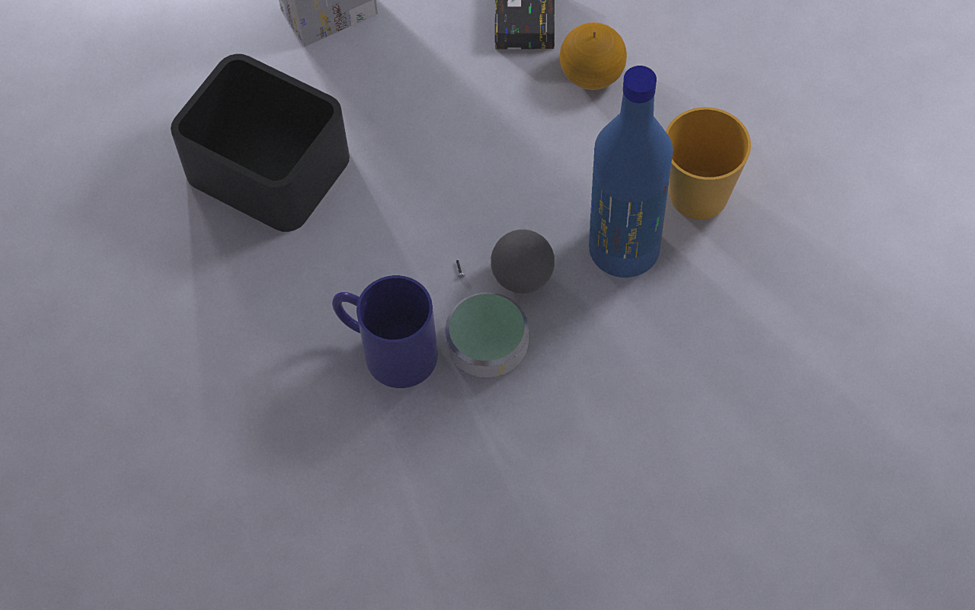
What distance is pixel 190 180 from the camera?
1833 millimetres

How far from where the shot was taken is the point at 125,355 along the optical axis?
1.746 metres

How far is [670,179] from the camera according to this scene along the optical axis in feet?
5.791

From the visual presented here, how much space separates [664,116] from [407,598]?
2.029ft

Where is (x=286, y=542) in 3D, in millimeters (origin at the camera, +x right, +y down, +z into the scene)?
(-197, 232, 1644)

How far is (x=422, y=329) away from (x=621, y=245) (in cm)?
23.2

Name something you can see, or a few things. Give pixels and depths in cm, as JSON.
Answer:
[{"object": "mug", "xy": [394, 319], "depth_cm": 174.0}, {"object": "bottle", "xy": [630, 182], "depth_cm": 161.3}]

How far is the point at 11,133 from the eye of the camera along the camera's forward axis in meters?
1.882

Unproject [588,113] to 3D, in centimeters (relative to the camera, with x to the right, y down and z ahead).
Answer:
(11.3, -21.3, 187.6)

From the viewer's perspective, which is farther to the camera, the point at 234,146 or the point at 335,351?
the point at 234,146

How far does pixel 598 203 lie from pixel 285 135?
39.4 centimetres

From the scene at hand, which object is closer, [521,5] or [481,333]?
[481,333]

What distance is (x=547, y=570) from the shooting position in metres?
1.624

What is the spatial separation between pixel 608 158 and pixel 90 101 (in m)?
0.641

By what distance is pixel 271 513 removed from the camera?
65.31 inches

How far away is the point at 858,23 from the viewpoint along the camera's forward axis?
1926 mm

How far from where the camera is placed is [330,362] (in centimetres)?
173.6
